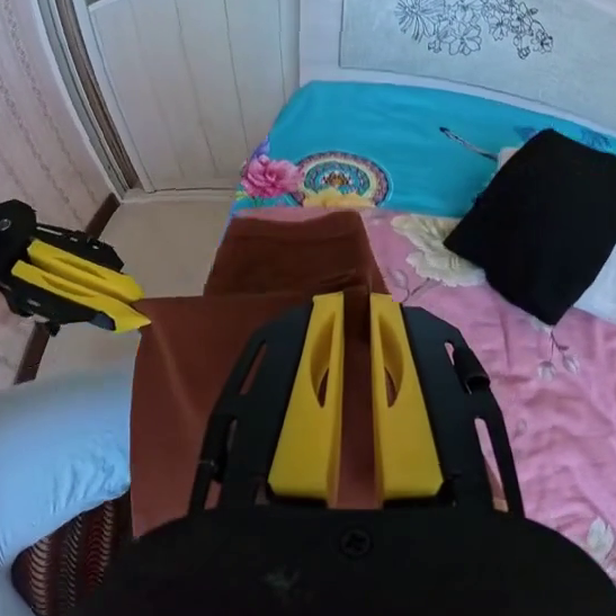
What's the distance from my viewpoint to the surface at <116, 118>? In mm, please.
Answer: 1213 mm
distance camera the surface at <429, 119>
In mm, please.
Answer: 713 mm
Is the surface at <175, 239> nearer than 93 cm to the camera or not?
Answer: no
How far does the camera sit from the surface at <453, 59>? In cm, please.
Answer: 67.7 cm
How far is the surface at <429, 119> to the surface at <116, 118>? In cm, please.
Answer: 141.3 cm
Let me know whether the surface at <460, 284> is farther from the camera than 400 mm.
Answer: yes
